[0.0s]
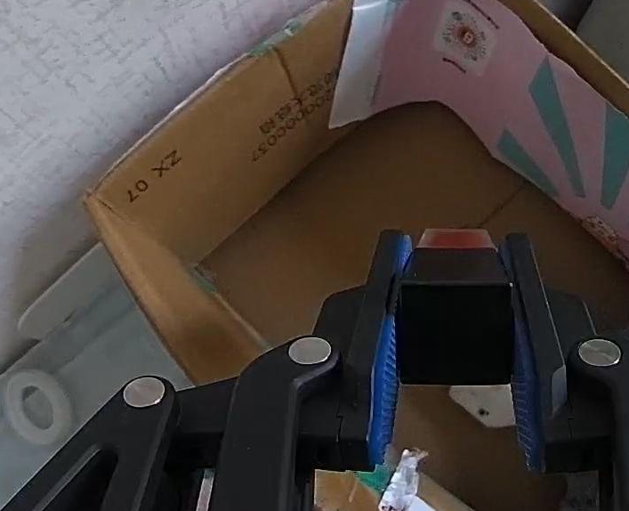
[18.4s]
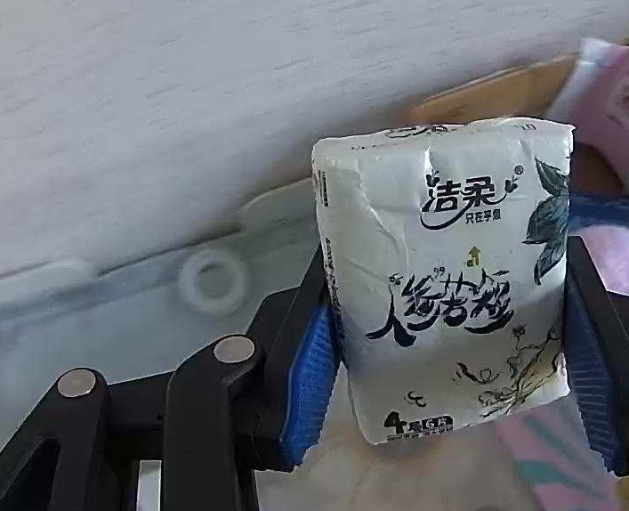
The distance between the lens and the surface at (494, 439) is 304 millimeters.
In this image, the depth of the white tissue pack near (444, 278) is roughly 99 millimeters.
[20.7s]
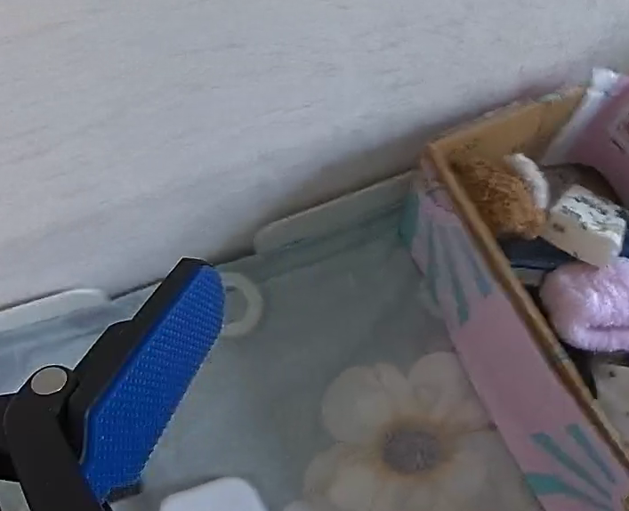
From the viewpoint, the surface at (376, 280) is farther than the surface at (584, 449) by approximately 117 millimeters.
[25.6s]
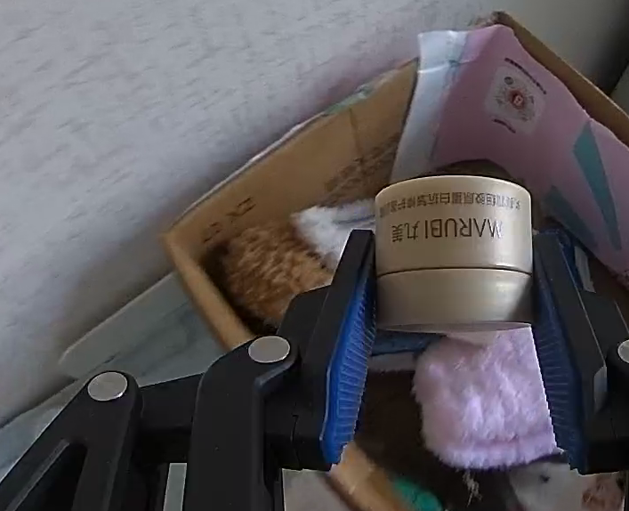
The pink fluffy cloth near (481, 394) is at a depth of 190 millimeters.
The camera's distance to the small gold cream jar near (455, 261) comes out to 101 millimeters.
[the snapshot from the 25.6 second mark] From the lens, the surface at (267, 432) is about 78 millimeters away.
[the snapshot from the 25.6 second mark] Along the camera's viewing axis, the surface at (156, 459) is 84 millimeters out.
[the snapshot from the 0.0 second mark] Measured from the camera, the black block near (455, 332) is 98 millimeters away.
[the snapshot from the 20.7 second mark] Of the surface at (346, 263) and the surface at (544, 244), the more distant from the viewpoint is the surface at (346, 263).
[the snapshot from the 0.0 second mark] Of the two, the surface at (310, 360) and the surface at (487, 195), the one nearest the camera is the surface at (310, 360).
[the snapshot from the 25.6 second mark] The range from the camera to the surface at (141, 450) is 82 millimeters.
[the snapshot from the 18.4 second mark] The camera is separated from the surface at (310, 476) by 301 millimeters.
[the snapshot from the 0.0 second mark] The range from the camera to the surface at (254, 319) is 247 millimeters.
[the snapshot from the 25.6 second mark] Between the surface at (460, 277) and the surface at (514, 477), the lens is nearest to the surface at (460, 277).
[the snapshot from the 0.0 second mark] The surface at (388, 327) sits 92 millimeters from the camera.
